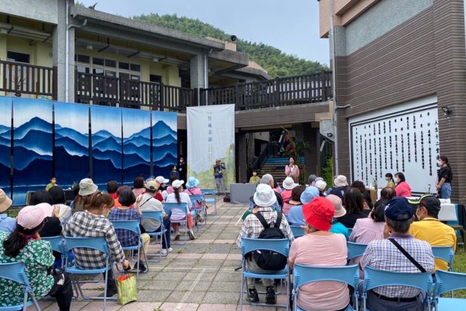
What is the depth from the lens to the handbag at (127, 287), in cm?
398.4
